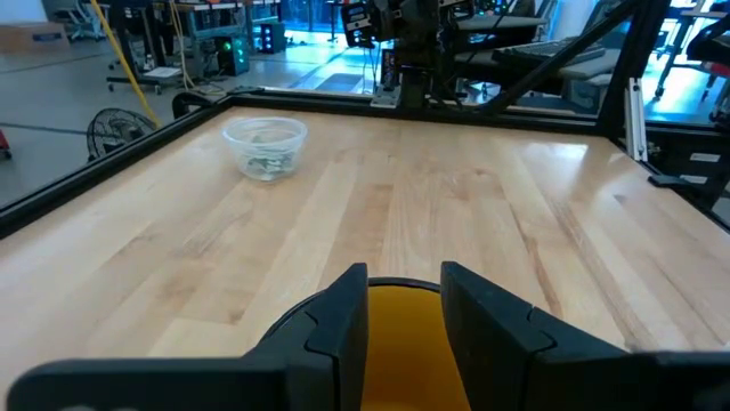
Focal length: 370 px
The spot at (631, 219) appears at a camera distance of 42.2 centimetres.
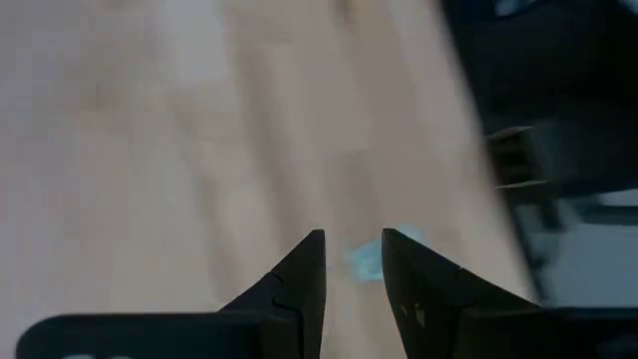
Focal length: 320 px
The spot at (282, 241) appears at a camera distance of 23.9 centimetres.
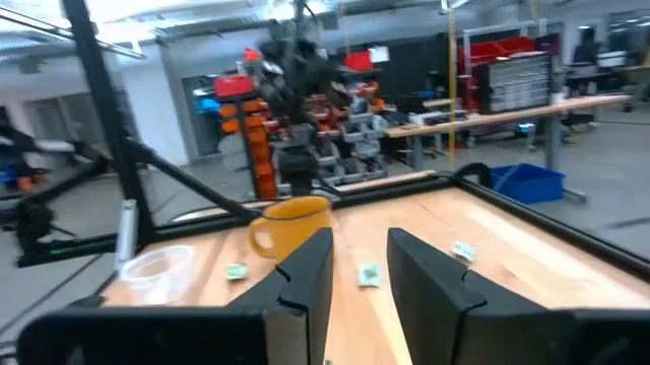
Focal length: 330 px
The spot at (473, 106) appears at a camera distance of 258.3 centimetres.
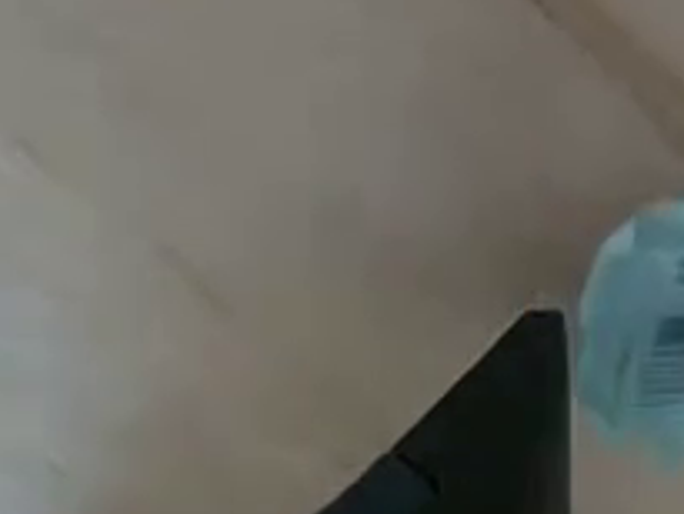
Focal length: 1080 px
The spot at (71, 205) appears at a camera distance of 12.6 centimetres.
